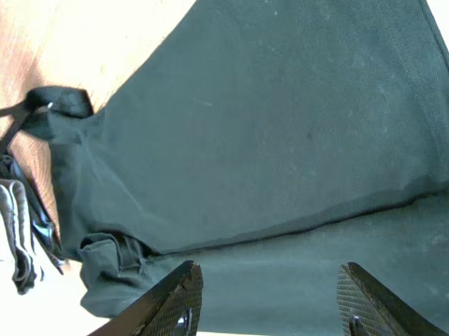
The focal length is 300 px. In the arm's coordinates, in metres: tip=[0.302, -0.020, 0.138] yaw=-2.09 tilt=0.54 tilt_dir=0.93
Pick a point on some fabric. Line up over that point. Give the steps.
Fabric: pixel (282, 158)
Where the gripper would land: (376, 152)
Offset right in the image: about -0.075 m
Offset up in the image: about -0.018 m
Image right, in the arm's axes = (cos(yaw), sin(yaw)) = (cos(-2.09), sin(-2.09)) = (-0.496, -0.868)
Image up, in the arm's axes = (-sin(yaw), cos(yaw)) = (0.868, -0.496)
Move = offset right * image right + offset up * image up = -0.075 * (-0.496, -0.868) + (-0.018) * (0.868, -0.496) = (0.022, 0.074) m
New position = tip + move = (0.302, -0.020) + (0.022, 0.074) = (0.324, 0.054) m
Length of the move = sqrt(0.022^2 + 0.074^2) = 0.077 m
Already lined up (within 0.02 m)? 0.077 >= 0.02, so no
